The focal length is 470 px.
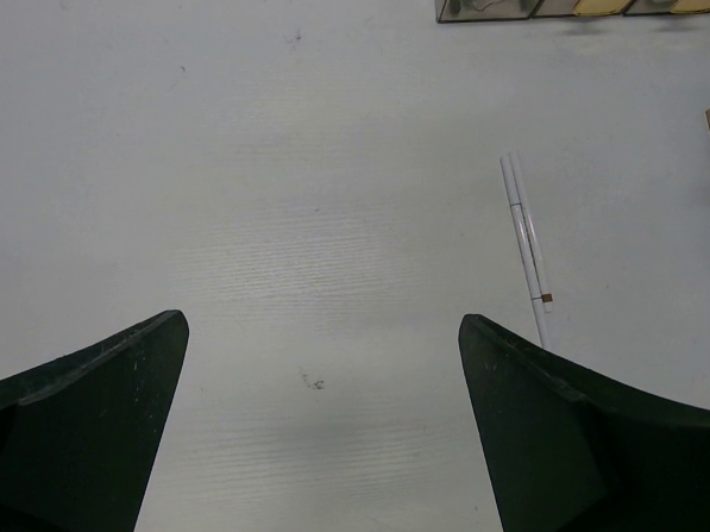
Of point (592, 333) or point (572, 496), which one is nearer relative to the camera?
point (572, 496)

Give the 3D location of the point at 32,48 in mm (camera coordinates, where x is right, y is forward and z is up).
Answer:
(-257, 358, 174)

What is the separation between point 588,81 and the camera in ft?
1.254

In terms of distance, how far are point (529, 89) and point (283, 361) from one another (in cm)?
29.0

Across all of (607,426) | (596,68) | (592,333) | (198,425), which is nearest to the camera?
(607,426)

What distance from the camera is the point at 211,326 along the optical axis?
0.339m

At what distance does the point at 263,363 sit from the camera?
33.8 cm

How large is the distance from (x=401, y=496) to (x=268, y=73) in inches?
13.27

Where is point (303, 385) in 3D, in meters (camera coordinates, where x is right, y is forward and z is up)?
(-0.037, 0.338, -0.087)

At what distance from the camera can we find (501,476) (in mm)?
114

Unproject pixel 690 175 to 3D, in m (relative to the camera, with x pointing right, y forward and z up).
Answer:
(0.268, 0.377, 0.072)

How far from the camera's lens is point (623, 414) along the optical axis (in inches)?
2.73

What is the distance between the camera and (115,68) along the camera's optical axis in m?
0.360

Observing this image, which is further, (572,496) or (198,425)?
(198,425)

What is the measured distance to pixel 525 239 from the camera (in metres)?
0.360

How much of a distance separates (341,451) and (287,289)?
124 mm

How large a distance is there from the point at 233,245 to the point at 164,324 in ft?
0.729

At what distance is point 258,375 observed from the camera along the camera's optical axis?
337 millimetres

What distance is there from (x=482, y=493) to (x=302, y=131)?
302 millimetres

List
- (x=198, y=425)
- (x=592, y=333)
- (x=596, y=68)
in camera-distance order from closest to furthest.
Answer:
(x=198, y=425), (x=592, y=333), (x=596, y=68)

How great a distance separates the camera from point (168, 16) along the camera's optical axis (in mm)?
369

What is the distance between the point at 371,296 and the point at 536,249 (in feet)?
0.436
